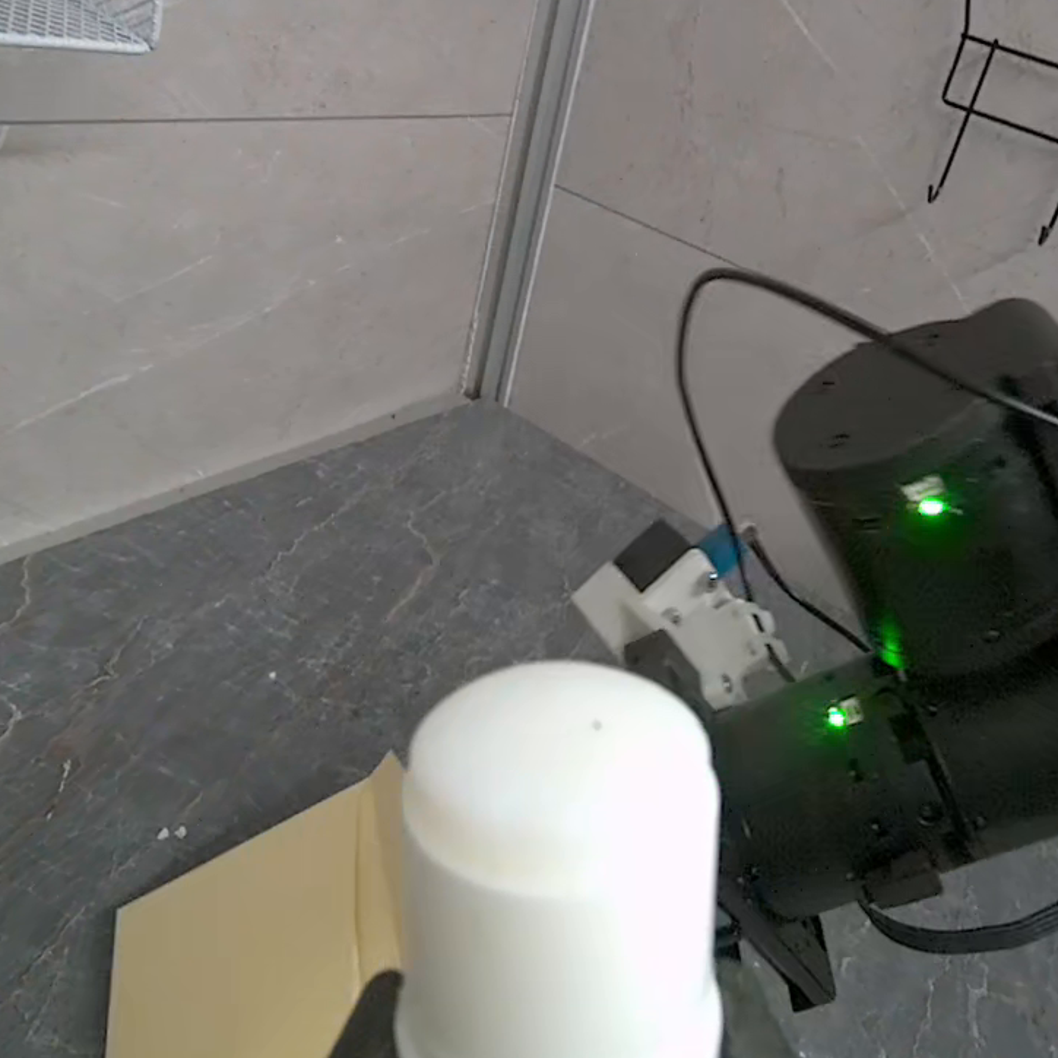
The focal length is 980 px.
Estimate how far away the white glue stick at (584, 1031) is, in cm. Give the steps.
True span ≈ 2.3 cm
Edge pixels: (396, 1031), (719, 1031)
Span in the image = 719 − 396 = 323 px
Depth = focal length × true span / span in the image = 980 × 2.3 / 323 = 7.0 cm
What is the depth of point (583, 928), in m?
0.06
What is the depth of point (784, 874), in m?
0.25
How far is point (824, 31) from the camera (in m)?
0.70
